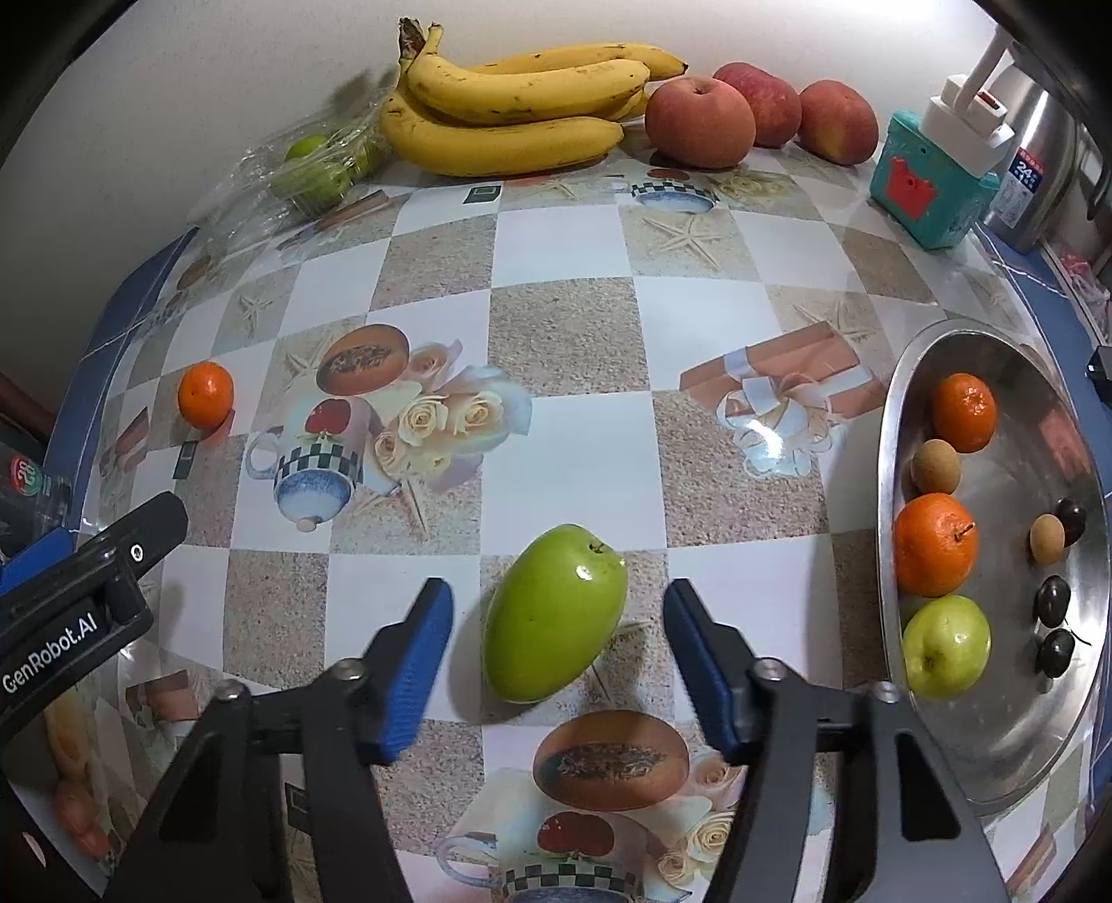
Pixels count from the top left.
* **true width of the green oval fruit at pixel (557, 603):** 1.3 in
